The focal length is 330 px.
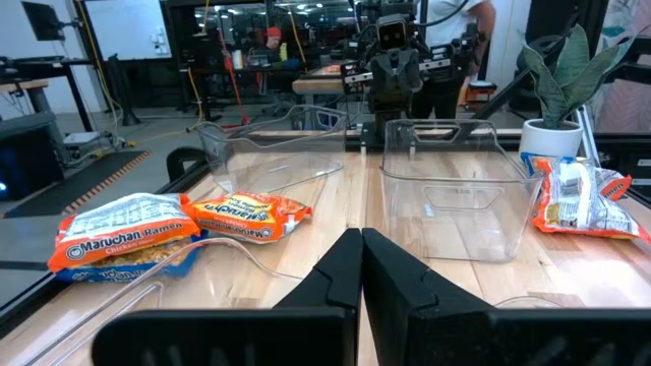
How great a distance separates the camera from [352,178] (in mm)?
627

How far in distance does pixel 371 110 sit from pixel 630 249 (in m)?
0.432

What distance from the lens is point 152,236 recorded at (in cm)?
36.1

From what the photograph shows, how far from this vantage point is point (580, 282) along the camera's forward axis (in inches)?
13.53

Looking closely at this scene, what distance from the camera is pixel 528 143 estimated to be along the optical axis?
63.0 cm

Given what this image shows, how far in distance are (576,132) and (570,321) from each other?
707 mm

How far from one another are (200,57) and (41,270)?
341.0cm

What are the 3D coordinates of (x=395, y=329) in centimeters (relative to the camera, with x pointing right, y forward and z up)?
(1.4, 6.8, -3.0)

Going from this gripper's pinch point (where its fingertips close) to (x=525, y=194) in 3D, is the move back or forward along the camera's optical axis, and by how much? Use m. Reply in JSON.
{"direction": "forward", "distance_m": 0.237}

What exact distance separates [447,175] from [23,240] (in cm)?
270.7

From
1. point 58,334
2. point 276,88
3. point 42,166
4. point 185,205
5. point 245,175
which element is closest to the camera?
point 58,334

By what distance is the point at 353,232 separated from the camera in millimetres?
102

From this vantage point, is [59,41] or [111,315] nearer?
[111,315]

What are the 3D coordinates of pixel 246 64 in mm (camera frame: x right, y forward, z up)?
(-1044, 4168, 1544)

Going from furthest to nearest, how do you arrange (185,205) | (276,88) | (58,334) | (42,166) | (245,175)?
1. (276,88)
2. (42,166)
3. (245,175)
4. (185,205)
5. (58,334)

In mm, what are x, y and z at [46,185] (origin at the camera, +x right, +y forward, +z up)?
(-2591, 2985, 6)

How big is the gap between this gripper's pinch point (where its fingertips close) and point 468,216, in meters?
0.299

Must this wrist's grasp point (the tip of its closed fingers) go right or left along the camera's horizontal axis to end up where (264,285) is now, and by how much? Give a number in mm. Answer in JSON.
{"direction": "left", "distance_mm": 82}

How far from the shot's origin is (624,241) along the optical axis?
40.4 cm

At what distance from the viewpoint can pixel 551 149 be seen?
600mm

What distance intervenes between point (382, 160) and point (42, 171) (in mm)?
3527

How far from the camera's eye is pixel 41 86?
10.785ft

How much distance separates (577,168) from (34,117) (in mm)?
4221

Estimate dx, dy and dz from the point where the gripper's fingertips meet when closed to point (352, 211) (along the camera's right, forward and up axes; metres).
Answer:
(0.026, 0.400, -0.021)

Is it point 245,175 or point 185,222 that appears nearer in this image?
point 185,222

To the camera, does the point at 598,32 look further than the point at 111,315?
Yes

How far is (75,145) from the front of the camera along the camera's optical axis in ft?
11.670
